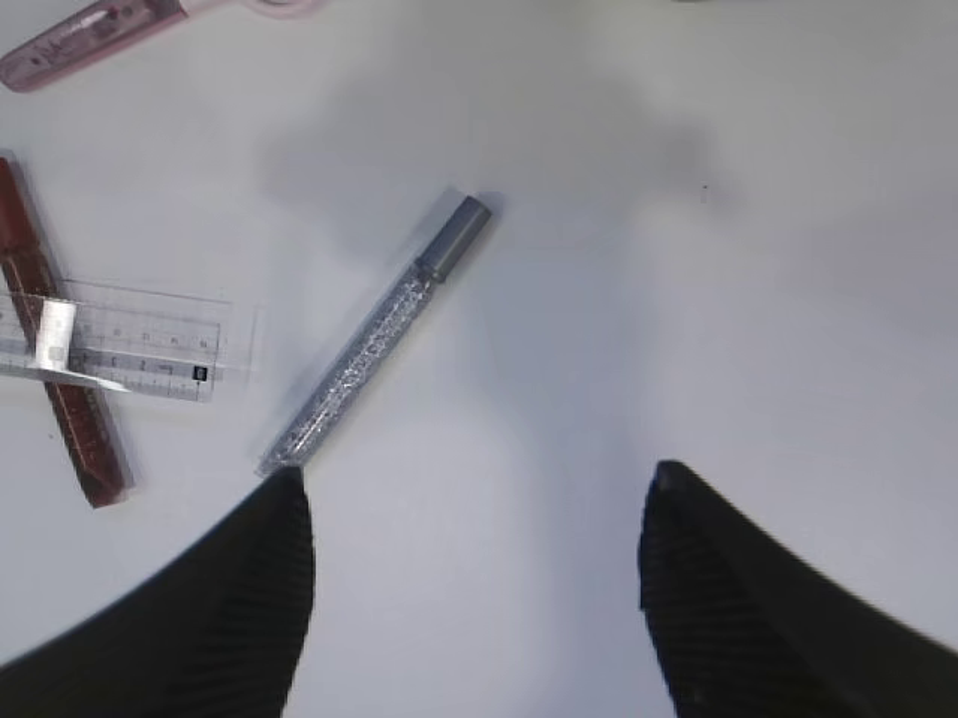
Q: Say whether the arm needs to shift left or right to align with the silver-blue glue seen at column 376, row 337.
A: left
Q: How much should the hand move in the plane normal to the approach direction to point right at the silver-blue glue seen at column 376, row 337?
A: left by 3.3 cm, down by 4.0 cm
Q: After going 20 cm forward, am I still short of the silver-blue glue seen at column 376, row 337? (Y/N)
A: N
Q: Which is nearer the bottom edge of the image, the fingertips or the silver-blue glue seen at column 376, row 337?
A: the fingertips
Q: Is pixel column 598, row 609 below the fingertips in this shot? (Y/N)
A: Y
